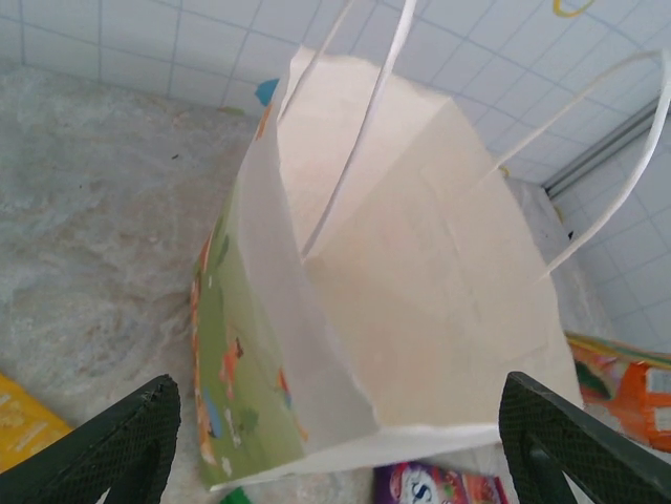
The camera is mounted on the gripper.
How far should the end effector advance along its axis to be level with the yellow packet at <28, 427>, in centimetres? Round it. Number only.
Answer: 12
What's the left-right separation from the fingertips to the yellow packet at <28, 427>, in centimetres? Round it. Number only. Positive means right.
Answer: -21
